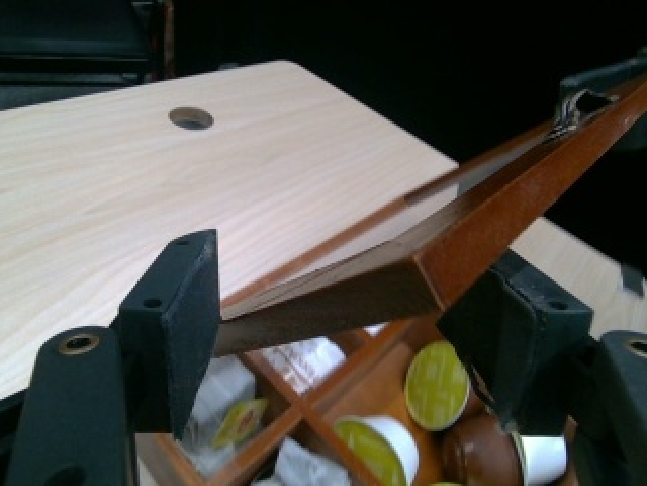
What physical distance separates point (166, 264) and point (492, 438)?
23.1cm

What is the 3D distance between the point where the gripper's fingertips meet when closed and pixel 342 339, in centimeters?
16.3

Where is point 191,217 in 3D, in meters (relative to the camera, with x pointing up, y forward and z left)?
(0.022, 0.371, 0.114)

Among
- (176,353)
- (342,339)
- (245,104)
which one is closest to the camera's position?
(176,353)

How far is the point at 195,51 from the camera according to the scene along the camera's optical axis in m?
1.432

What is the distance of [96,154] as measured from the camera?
395 mm

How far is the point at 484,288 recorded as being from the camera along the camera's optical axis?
8.7 cm

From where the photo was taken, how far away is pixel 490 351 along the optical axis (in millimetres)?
85

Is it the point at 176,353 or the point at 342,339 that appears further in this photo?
the point at 342,339

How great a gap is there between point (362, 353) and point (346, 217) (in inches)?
7.40

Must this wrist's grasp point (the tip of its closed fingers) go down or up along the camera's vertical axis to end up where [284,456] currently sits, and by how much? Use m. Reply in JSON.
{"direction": "down", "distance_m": 0.094}

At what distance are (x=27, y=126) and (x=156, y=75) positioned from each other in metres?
0.812

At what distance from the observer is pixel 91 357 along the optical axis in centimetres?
6.2

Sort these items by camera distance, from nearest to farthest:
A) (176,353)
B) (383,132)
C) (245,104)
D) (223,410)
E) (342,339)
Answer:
(176,353) < (223,410) < (342,339) < (245,104) < (383,132)

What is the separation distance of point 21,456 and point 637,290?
56.5 cm

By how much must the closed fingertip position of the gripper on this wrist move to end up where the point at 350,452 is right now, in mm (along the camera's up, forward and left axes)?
(-94, 100, -10)

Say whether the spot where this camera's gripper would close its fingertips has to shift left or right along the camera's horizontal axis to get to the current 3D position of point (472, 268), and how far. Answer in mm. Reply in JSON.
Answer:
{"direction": "right", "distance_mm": 20}

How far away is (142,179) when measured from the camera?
38.9cm

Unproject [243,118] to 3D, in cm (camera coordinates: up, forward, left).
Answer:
(14.7, 51.6, 9.5)

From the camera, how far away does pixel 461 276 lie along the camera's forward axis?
66 millimetres

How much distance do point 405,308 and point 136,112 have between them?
1.562 ft

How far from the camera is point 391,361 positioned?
30.6 cm

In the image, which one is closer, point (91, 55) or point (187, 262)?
point (187, 262)

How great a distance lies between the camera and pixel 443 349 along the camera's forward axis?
0.926ft

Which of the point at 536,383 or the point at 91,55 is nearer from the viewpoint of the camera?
the point at 536,383

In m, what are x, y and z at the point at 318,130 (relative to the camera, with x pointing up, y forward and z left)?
(0.138, 0.543, 0.007)

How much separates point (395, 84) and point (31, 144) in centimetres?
87.2
